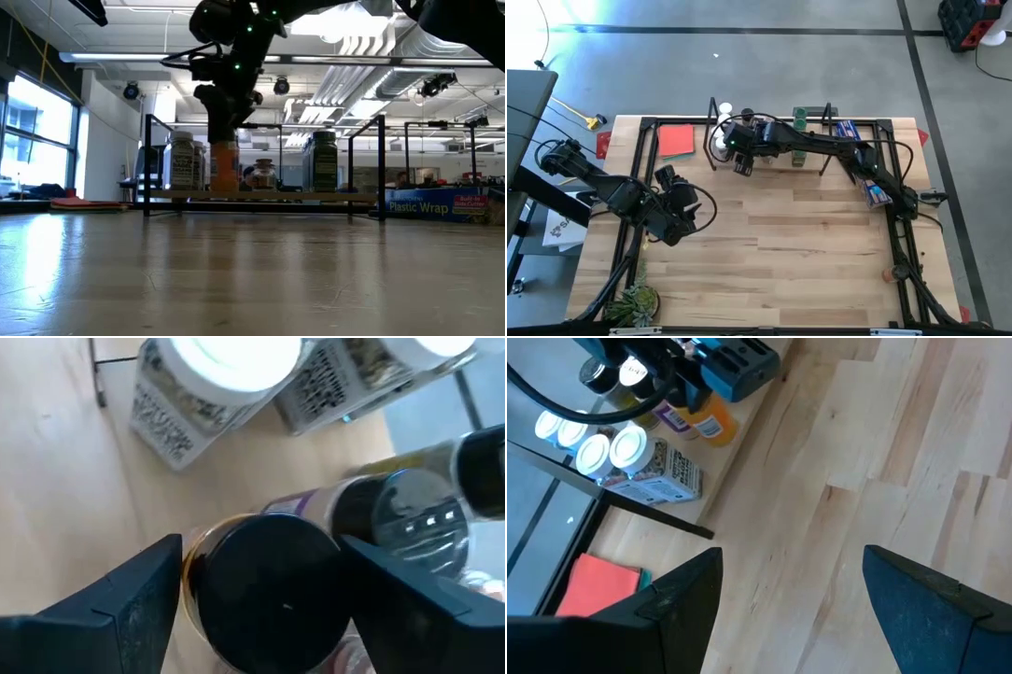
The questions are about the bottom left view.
- Is the black cap at pixel (x=269, y=587) less than 10 mm from where the fingers end? True or false?
- False.
